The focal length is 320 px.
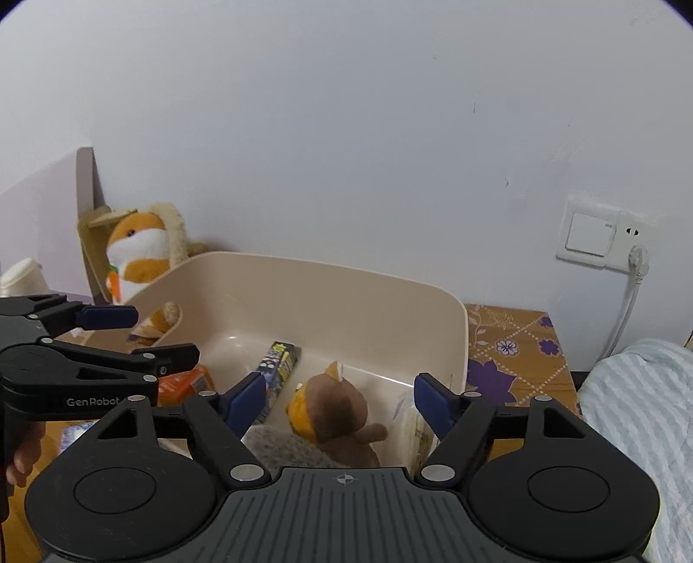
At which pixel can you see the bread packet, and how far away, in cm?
(411, 422), 28.3 cm

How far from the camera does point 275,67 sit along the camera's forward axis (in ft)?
1.053

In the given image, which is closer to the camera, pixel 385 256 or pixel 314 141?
pixel 314 141

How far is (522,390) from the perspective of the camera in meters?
0.310

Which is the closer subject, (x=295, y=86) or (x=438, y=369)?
(x=438, y=369)

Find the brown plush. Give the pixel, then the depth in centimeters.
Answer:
(338, 407), 23.0 centimeters

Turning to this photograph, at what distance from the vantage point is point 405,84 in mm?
308

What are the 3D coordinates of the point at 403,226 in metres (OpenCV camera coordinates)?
(0.076, -0.103, 0.411)

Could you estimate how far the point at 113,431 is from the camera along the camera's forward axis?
0.067 metres

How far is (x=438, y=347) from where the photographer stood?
0.279 metres

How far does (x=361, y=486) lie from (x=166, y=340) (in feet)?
1.084

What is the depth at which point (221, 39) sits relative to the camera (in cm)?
30.1

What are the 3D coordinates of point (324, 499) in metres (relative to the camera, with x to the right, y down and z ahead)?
(-0.004, 0.035, 0.050)

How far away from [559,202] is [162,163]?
0.588 m

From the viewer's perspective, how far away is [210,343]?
37.8 cm

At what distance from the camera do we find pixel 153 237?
0.345 metres

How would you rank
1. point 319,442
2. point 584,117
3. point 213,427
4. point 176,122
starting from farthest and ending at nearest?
1. point 176,122
2. point 584,117
3. point 319,442
4. point 213,427

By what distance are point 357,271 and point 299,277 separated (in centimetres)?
6.3

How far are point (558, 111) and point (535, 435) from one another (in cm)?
39.4
